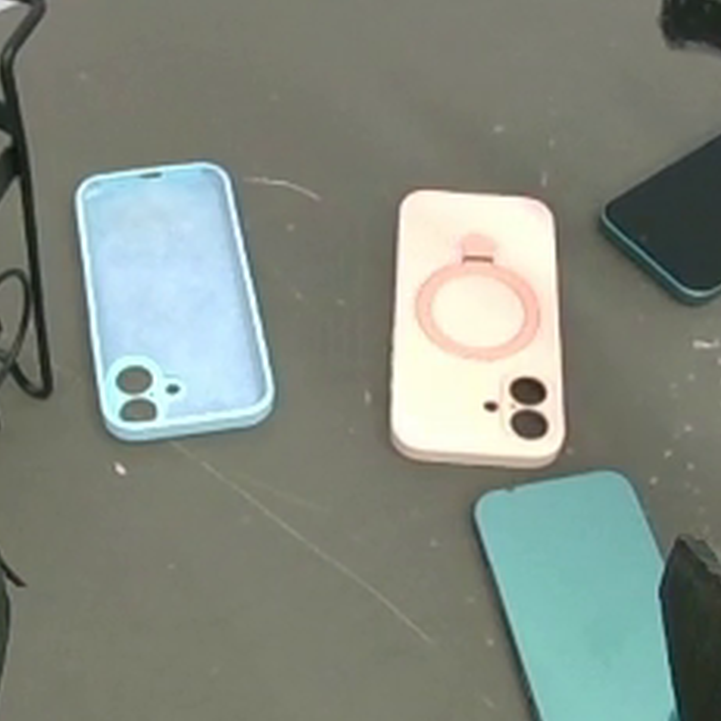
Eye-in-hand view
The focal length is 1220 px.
When the teal phone is moved to the light blue case @ (173, 291), does it go right or left in the photo?
Answer: left
For reaching the light blue case @ (173, 291), does the teal phone go up or down in the picture?
Answer: up
Does the light blue case @ (173, 291) span less than 0.19 metres in width? Answer yes or no.
Answer: yes
